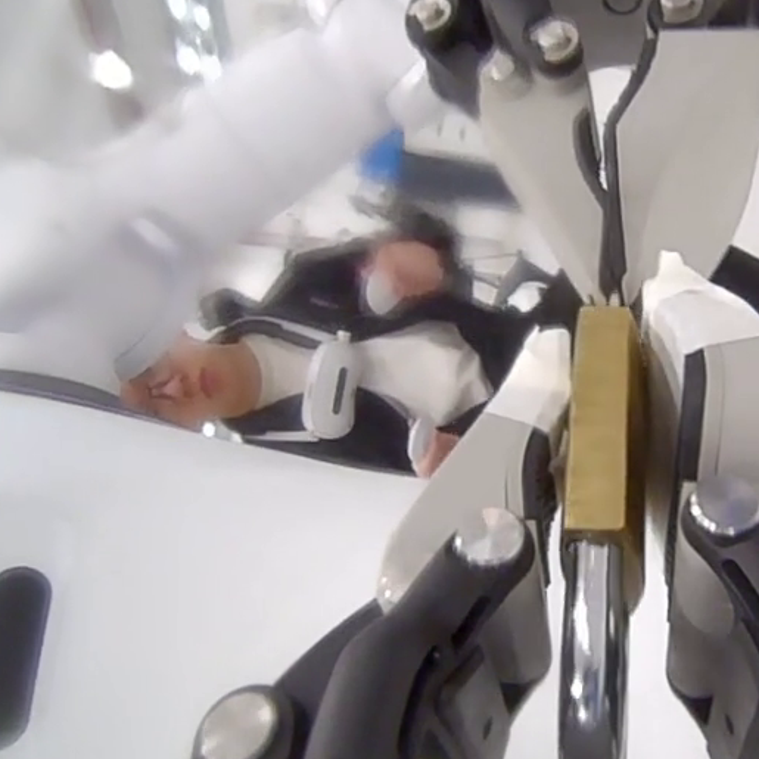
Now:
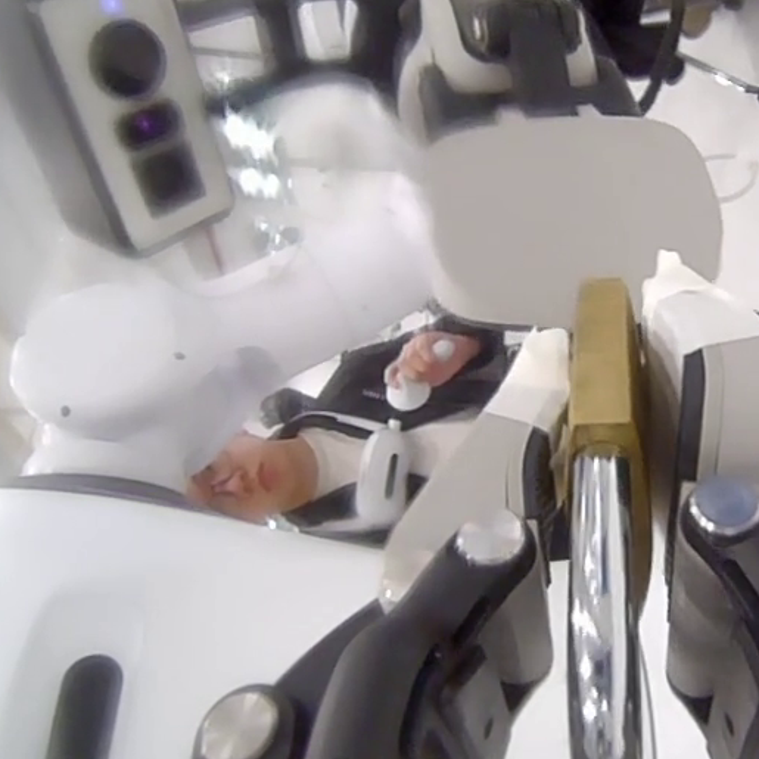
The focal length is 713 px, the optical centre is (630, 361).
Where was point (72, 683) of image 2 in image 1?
out of view
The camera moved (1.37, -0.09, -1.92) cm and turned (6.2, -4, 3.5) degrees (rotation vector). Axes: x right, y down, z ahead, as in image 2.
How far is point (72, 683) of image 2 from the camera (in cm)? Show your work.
In image 1: out of view, so can't triangulate
Depth by eye ≈ 29.5 cm
